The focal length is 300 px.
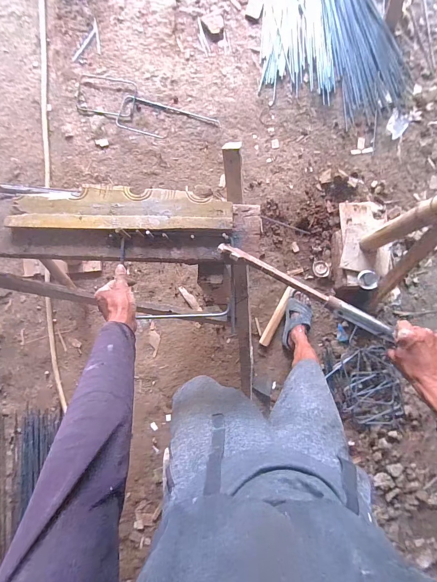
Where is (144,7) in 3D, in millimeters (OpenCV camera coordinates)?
(-352, -1350, 1402)

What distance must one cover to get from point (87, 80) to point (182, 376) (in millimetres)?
1479

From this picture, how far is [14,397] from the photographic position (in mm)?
1529

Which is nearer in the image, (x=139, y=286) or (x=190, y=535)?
(x=190, y=535)

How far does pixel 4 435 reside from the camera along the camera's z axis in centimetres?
152.4

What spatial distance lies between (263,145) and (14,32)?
4.312ft

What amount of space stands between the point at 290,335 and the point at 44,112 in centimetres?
156.8

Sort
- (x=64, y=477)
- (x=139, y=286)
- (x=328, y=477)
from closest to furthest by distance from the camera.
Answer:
(x=64, y=477)
(x=328, y=477)
(x=139, y=286)

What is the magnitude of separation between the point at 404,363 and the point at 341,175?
1182 mm

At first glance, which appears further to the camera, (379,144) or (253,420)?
(379,144)

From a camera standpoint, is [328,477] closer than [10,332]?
Yes

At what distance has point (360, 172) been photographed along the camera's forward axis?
1.436 metres

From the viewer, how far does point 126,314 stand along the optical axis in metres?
0.515

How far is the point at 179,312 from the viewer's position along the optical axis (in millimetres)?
936

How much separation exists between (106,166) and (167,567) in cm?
150.3

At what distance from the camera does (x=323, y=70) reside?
1.452 metres

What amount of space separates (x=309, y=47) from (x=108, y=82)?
99.8cm

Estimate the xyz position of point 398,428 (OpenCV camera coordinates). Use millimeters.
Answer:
(848, 647, 1392)

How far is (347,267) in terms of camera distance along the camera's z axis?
4.175 feet

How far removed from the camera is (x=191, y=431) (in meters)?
0.626

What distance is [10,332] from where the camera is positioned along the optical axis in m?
1.452

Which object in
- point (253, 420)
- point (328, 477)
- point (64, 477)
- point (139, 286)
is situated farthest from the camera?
point (139, 286)

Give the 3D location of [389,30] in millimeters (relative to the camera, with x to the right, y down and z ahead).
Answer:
(861, -1313, 1483)
